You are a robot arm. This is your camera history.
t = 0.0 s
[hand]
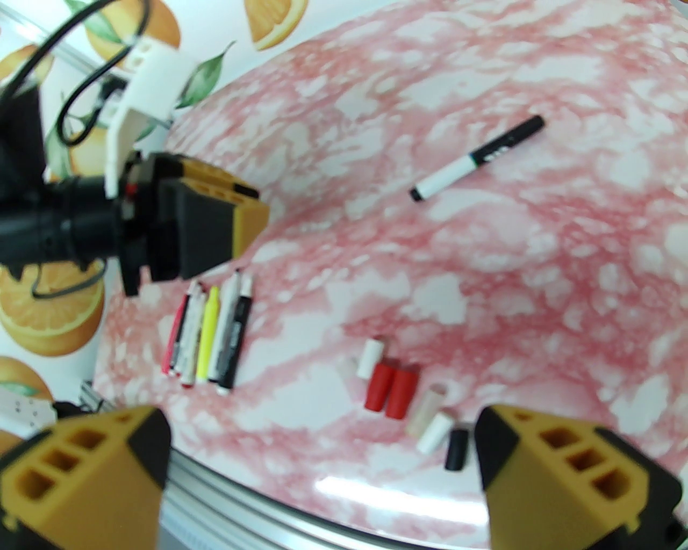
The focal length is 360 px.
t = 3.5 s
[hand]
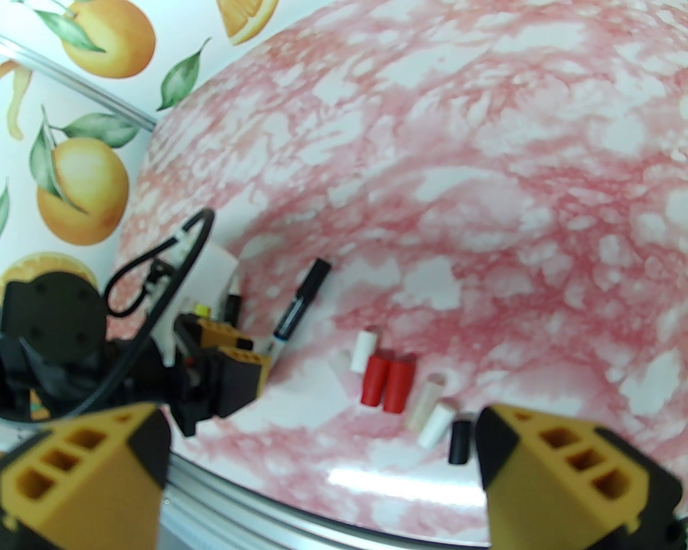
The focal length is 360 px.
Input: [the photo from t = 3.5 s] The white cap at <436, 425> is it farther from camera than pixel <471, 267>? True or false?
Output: False.
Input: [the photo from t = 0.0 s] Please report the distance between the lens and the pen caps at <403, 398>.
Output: Around 24.4 centimeters.
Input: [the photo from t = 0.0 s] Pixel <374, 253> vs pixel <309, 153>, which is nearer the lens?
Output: Pixel <374, 253>.
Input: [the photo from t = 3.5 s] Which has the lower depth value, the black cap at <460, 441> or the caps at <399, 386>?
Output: The black cap.
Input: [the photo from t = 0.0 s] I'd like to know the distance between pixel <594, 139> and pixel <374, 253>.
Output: Around 23.4 centimeters.
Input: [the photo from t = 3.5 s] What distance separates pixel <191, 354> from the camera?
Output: Around 23.8 centimeters.
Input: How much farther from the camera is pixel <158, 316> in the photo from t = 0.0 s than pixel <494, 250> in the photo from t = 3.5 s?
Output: 27.5 centimeters.
